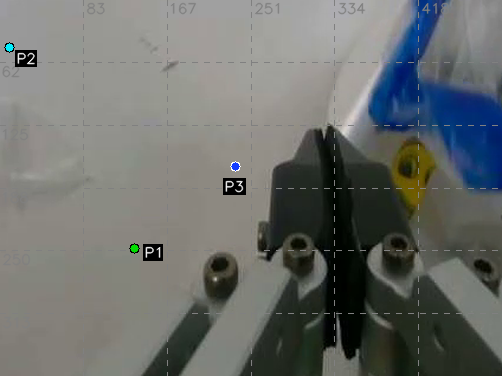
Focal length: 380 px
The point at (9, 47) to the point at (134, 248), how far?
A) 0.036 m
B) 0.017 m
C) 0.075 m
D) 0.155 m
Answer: D
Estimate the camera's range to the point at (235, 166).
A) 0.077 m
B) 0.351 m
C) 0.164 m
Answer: B
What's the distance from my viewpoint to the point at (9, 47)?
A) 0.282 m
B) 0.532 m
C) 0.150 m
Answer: A
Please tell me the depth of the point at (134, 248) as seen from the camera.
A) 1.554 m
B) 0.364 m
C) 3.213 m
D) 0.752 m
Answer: B
